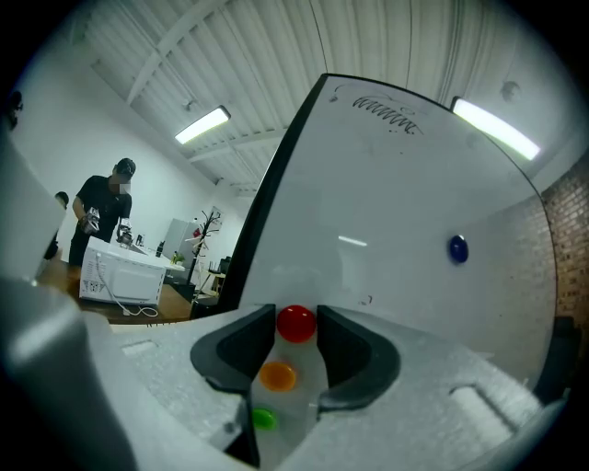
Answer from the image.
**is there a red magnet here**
yep

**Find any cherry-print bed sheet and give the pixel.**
not found

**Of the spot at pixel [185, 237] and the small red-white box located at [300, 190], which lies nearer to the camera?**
can't see any small red-white box

